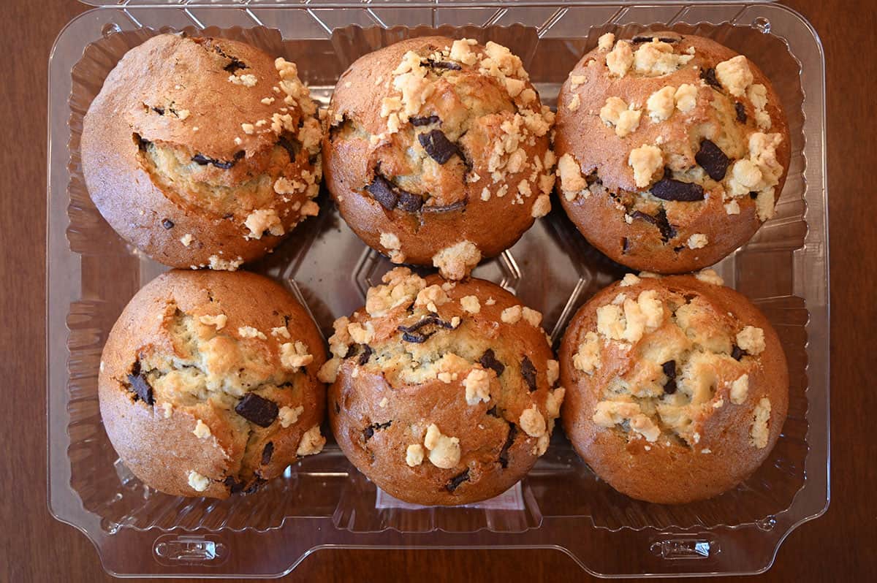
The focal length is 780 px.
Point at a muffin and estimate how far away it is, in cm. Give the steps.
Location: (441, 389)
Edge pixels: (339, 318), (536, 459)
Size in the image = √((536 - 339)² + (459 - 318)²) = 242 px
Real size ≈ 9.1 cm
Distance from the camera = focal length · real size / size in the image = 780 · 9.1 / 242 = 29.3 cm
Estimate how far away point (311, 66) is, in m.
0.341
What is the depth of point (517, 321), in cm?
30.6
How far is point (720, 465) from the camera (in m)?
0.292
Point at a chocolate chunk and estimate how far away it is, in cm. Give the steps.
Location: (425, 324)
Edge pixels: (396, 329), (449, 321)
Size in the image = √((449 - 396)² + (329 - 321)²) = 54 px
Real size ≈ 2.0 cm
Distance from the camera = focal length · real size / size in the image = 780 · 2.0 / 54 = 28.9 cm
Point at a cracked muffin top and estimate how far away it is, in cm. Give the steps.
Location: (438, 150)
Edge pixels: (377, 51), (500, 250)
Size in the image = √((500 - 377)² + (250 - 51)²) = 234 px
Real size ≈ 8.7 cm
Distance from the camera = focal length · real size / size in the image = 780 · 8.7 / 234 = 29.0 cm
